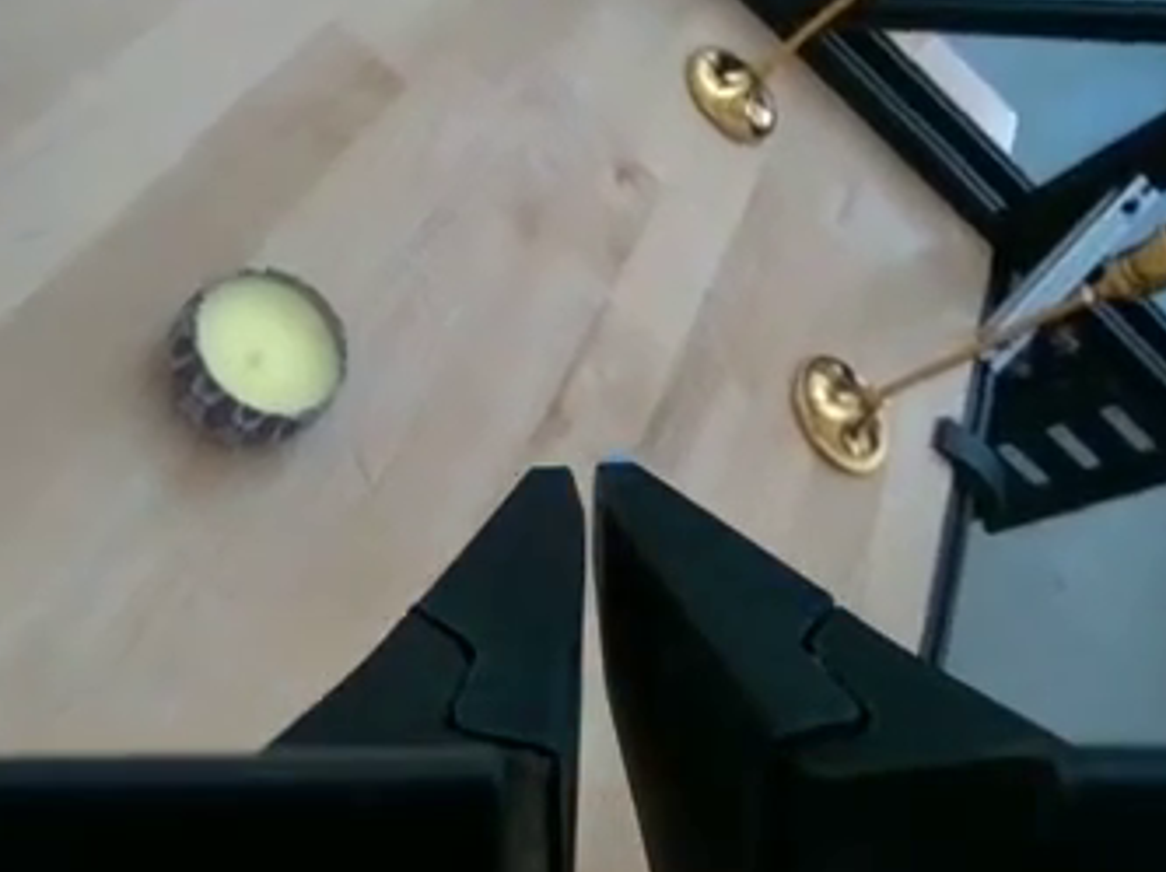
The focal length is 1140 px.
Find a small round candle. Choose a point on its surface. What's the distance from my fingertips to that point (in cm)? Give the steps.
Where the fingertips would meet: pixel (576, 504), depth ≈ 11.0 cm
Small round candle: pixel (257, 344), depth ≈ 40.6 cm
Ahead = object depth − fingertip depth = 40.6 − 11.0 = 29.6 cm
Right of the fingertips ≈ -8.6 cm
Down from the fingertips ≈ -0.5 cm
Straight-line distance = √(ahead² + right² + down²) = √(29.6² + (-8.6)² + (-0.5)²) = 30.8 cm
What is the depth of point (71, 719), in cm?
34.6
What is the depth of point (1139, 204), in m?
0.717
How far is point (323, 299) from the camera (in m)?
0.426
